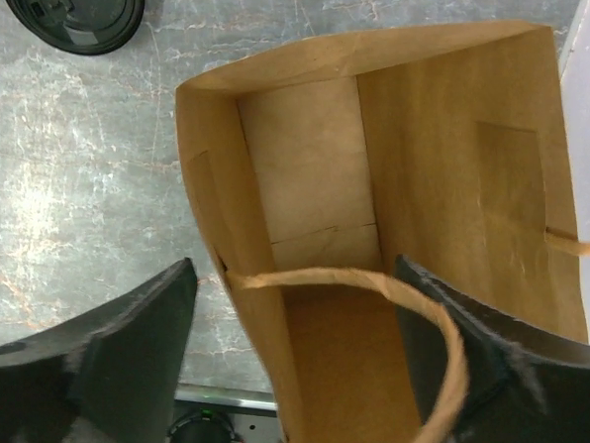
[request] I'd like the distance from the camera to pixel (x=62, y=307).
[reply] 39.4 cm.
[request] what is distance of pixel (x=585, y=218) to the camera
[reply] It's 40.4 cm away.
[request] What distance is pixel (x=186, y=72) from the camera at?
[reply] Close to 36.6 cm.
